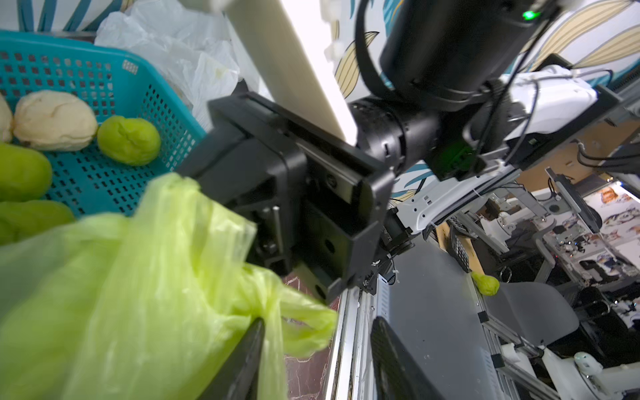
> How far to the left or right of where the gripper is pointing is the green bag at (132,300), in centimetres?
Left by 5.4 cm
